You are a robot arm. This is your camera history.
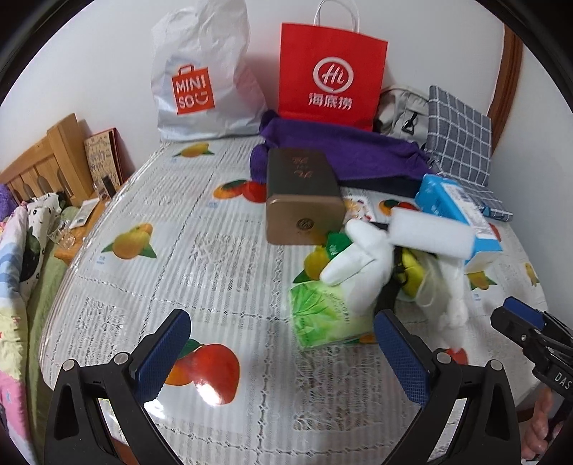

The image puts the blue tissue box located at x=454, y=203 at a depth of 242 mm.
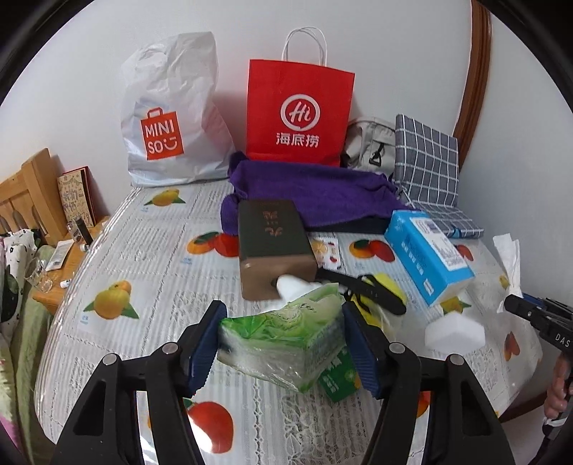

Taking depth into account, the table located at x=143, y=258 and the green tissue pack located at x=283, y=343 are 279 mm apart.
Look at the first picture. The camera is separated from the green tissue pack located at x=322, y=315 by 170 mm.
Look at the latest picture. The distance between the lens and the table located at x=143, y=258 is 275 mm.
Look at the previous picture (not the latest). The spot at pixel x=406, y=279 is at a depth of 183 mm.
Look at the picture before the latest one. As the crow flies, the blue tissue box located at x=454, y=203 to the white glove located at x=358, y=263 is 214 mm.
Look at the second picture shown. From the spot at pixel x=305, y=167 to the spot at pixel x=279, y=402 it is 459 mm.
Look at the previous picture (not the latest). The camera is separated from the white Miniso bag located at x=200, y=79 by 292 mm.
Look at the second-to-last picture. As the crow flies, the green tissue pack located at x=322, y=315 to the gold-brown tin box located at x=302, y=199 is 107 mm.
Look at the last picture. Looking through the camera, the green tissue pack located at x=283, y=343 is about 86 mm away.
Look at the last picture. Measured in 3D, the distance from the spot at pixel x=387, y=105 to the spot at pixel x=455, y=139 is 231 mm.
